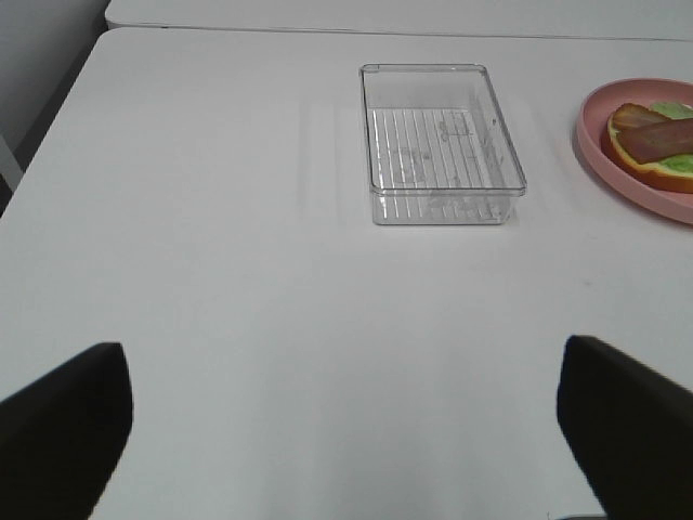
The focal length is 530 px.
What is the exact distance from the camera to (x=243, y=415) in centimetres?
36.2

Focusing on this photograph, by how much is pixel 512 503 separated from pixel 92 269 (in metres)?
0.35

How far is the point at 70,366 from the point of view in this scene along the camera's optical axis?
0.335 ft

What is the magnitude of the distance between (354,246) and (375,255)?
20 millimetres

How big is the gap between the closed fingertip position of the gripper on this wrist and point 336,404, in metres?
0.26

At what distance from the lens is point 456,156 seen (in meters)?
0.55

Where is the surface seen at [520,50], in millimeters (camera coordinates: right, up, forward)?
(223, 236, 683)

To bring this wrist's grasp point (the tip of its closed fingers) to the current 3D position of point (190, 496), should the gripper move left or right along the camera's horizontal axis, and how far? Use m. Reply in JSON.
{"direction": "left", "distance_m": 0.094}

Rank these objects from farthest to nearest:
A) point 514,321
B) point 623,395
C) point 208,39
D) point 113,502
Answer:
point 208,39 > point 514,321 > point 113,502 > point 623,395

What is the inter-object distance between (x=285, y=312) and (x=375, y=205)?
12.8 centimetres

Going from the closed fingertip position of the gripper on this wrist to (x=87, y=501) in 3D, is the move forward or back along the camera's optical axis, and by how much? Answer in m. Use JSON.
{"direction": "back", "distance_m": 0.019}

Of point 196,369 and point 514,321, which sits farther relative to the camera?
point 514,321

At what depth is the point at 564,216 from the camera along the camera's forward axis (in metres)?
0.50

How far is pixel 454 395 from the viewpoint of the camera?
1.232 feet

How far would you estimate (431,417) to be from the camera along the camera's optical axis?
365 mm

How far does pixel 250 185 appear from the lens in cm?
51.0

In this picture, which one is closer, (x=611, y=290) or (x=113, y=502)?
(x=113, y=502)

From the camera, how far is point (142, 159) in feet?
1.74

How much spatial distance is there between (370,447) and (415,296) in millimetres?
127

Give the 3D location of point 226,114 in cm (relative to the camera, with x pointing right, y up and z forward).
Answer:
(-12.7, 13.2, 58.1)

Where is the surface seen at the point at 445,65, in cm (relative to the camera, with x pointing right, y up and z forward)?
(10.7, 18.0, 56.5)

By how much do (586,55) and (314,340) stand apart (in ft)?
1.73

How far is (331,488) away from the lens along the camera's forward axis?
333 mm

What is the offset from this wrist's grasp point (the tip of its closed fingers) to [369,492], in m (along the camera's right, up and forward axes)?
(0.016, -0.126, 0.212)

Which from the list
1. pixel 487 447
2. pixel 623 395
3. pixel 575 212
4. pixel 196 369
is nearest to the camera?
pixel 623 395

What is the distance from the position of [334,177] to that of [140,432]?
0.28 metres
